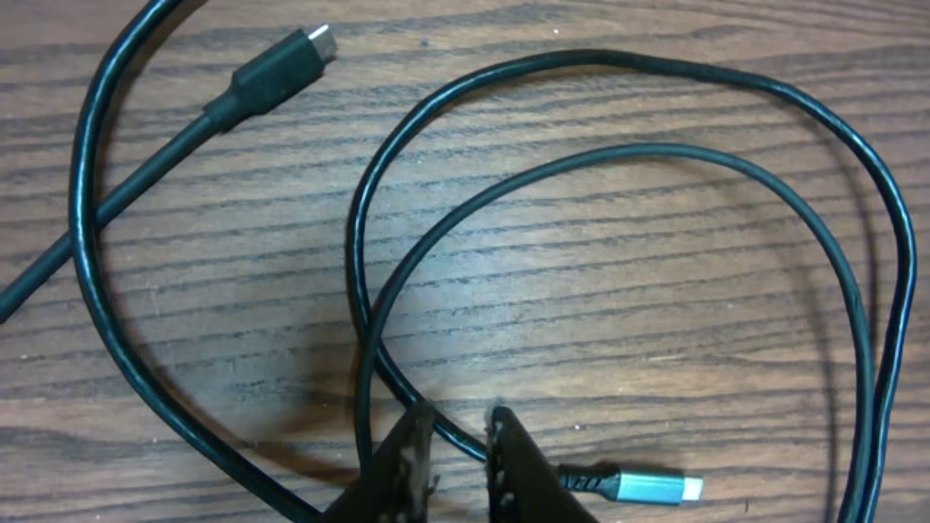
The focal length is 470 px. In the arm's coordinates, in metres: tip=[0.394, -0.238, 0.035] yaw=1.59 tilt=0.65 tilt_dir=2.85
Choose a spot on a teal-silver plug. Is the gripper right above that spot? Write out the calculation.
Teal-silver plug: pixel (650, 487)
Going straight down, the gripper lands at: (431, 402)
Error right in the picture ≈ 0.063 m
Error up in the picture ≈ -0.024 m
Picture right, in the arm's axes = (cos(yaw), sin(yaw)) = (cos(1.59), sin(1.59)) = (-0.019, 1.000)
Picture up, in the arm's axes = (-sin(yaw), cos(yaw)) = (-1.000, -0.019)
Move = error right * picture right + error up * picture up = 0.063 * (-0.019, 1.000) + (-0.024) * (-1.000, -0.019) = (0.023, 0.063) m
Goal = tip + move = (0.394, -0.238) + (0.023, 0.063) = (0.417, -0.175) m
Length of the move = sqrt(0.023^2 + 0.063^2) = 0.067 m
Lined up (within 0.02 m)? 0.067 >= 0.02, so no
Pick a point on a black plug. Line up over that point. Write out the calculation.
Black plug: pixel (276, 66)
Going straight down, the gripper lands at: (431, 402)
Error right in the picture ≈ -0.046 m
Error up in the picture ≈ 0.092 m
Picture right, in the arm's axes = (cos(yaw), sin(yaw)) = (cos(1.59), sin(1.59)) = (-0.019, 1.000)
Picture up, in the arm's axes = (-sin(yaw), cos(yaw)) = (-1.000, -0.019)
Move = error right * picture right + error up * picture up = -0.046 * (-0.019, 1.000) + 0.092 * (-1.000, -0.019) = (-0.091, -0.048) m
Goal = tip + move = (0.394, -0.238) + (-0.091, -0.048) = (0.303, -0.286) m
Length of the move = sqrt((-0.091)^2 + (-0.048)^2) = 0.103 m
Lined up already (within 0.02 m)? 0.103 >= 0.02, so no
